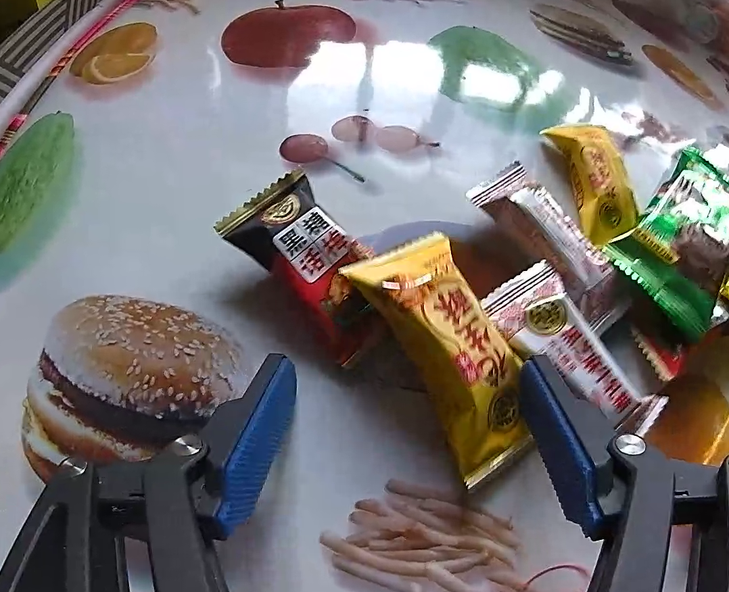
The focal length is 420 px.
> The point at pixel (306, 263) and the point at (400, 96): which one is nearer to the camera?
Pretty sure it's the point at pixel (306, 263).
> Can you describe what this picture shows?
A gripper with blue pads reaches toward several colorful wrapped snacks on a shiny white tablecloth printed with pictures of food.
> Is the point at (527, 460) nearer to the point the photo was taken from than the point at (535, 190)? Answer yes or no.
yes
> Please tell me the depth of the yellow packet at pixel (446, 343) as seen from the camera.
Looks like 113 millimetres.
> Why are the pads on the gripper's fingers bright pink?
They aren't pink; they're blue.
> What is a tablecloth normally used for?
Covering and protecting a table.
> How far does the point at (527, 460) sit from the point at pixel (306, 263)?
approx 95 millimetres
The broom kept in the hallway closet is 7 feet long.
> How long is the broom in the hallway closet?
7 feet.
